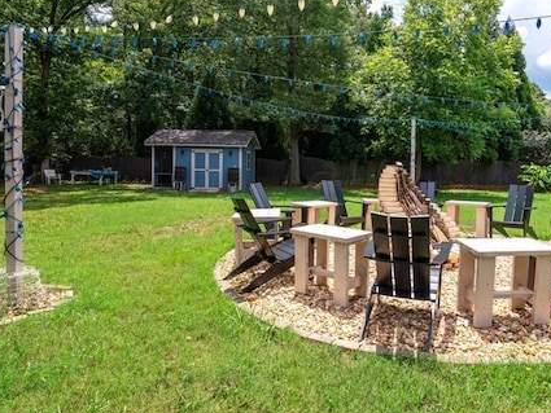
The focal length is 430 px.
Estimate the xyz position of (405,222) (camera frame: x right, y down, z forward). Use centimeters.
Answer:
(101, 12, 322)

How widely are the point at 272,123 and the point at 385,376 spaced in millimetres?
19700

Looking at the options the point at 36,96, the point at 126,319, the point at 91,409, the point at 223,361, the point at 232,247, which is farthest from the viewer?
the point at 36,96

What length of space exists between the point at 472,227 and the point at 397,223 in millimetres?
5531

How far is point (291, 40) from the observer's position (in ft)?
58.2

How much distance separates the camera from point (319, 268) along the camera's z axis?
170 inches

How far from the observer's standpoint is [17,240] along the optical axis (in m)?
4.20

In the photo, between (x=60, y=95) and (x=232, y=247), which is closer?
(x=232, y=247)

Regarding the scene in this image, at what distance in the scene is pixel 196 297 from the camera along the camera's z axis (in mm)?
4236

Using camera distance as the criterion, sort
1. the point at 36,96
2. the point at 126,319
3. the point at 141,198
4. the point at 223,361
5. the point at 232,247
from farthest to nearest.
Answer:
the point at 36,96, the point at 141,198, the point at 232,247, the point at 126,319, the point at 223,361

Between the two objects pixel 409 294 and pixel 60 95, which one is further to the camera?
pixel 60 95

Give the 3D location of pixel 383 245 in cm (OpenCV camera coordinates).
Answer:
(87, 31, 339)

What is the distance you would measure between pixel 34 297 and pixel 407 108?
14.9 m

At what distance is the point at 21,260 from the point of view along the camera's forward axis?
424 cm

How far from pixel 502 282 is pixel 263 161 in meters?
17.1

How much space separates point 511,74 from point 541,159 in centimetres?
468

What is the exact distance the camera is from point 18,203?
4259 millimetres

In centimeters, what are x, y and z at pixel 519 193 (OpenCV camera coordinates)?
(410, -21, 680)

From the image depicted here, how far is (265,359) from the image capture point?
9.78ft

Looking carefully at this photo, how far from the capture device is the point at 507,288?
434cm

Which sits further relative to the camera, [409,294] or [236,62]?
[236,62]

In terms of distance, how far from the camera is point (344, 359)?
2.94m

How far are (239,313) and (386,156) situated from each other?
59.0 feet
